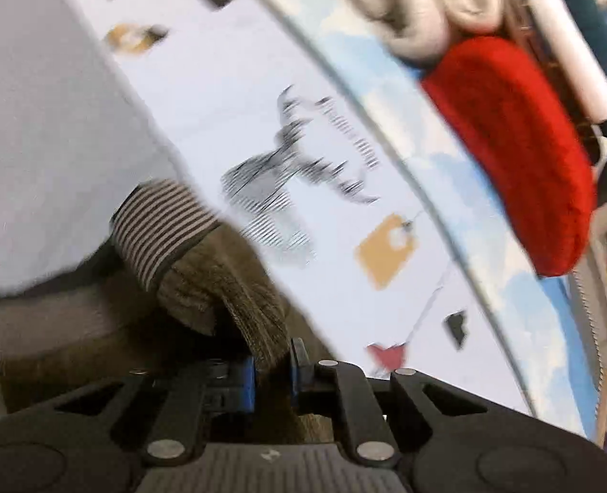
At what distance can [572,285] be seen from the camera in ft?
3.376

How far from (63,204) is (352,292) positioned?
0.300 m

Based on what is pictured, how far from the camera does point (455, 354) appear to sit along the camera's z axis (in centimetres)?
46.7

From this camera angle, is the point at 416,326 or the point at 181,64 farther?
the point at 416,326

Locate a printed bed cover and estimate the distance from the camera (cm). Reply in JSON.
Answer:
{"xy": [264, 131], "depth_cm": 39.5}

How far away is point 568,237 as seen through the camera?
25.10 inches

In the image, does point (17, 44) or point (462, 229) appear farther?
point (462, 229)

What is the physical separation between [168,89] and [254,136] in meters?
0.110

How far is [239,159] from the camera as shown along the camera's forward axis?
0.359 m

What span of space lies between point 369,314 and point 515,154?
0.541 m

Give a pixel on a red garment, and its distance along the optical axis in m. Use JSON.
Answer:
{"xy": [518, 150], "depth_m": 0.640}

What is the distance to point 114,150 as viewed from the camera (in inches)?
11.01

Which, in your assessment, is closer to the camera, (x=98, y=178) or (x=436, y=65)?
(x=98, y=178)

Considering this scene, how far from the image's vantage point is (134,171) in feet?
0.937

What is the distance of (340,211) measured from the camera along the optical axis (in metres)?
0.419

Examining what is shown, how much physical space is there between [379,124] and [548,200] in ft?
1.437

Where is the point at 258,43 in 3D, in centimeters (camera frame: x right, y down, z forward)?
(-6.0, -29.3, 45.3)

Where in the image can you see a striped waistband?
(161,231)

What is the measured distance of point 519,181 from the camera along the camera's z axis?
2.223 feet

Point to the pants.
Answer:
(216, 284)

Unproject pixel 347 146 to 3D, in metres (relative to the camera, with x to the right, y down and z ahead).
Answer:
(0.061, -0.135, 0.471)
